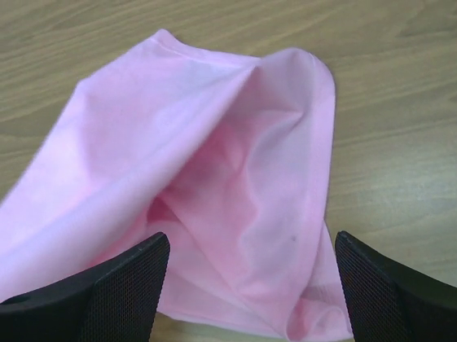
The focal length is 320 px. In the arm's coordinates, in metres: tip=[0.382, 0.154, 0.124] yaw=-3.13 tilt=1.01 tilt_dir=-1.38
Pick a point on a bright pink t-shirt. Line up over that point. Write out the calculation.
Bright pink t-shirt: at (236, 155)
Spot straight below the gripper: (290, 237)
Error right in the image ≈ -0.042 m
Error up in the image ≈ 0.066 m
Image right, in the arm's axes = (cos(yaw), sin(yaw)) = (cos(-3.13), sin(-3.13)) = (-1.000, -0.012)
Image up, in the arm's axes = (-sin(yaw), cos(yaw)) = (0.012, -1.000)
Move = error right · image right + error up · image up = -0.042 · (-1.000, -0.012) + 0.066 · (0.012, -1.000) = (0.043, -0.065) m
Goal = tip + move = (0.382, 0.154) + (0.043, -0.065) = (0.425, 0.089) m
Length of the move = √(0.043² + (-0.065)²) = 0.078 m
Lined up before the move (within 0.02 m)? 0.078 ≥ 0.02, so no
